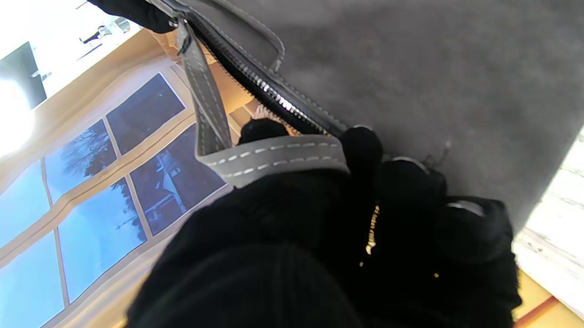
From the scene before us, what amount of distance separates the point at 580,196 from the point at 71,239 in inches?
34.15

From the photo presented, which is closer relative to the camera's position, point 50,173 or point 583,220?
point 583,220

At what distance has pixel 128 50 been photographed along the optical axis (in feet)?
3.311

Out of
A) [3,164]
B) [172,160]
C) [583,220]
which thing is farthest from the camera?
[3,164]

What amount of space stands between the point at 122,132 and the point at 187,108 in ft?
0.658

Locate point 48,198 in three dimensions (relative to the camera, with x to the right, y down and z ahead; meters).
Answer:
(-0.625, 0.089, 0.765)

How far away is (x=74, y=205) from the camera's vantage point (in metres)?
0.726

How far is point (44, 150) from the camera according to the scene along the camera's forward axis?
0.883m

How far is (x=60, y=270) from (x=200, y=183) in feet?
1.124

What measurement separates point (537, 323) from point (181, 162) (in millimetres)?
718

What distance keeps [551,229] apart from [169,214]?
2.075ft

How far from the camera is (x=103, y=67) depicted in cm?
99.6

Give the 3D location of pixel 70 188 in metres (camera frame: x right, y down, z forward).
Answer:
(-0.567, 0.062, 0.763)

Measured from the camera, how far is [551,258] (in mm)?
378

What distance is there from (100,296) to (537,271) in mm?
740

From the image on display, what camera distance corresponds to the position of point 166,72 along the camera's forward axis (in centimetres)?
90.6

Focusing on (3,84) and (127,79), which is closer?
(127,79)

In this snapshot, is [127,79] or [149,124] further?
[127,79]

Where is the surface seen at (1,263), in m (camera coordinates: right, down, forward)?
(-0.675, 0.232, 0.691)

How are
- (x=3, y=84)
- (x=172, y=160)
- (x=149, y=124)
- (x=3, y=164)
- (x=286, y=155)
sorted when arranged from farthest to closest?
(x=3, y=84) → (x=3, y=164) → (x=149, y=124) → (x=172, y=160) → (x=286, y=155)

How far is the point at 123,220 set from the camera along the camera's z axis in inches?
25.87

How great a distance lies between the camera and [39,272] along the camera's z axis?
647 millimetres

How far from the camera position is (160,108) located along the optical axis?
2.732 ft
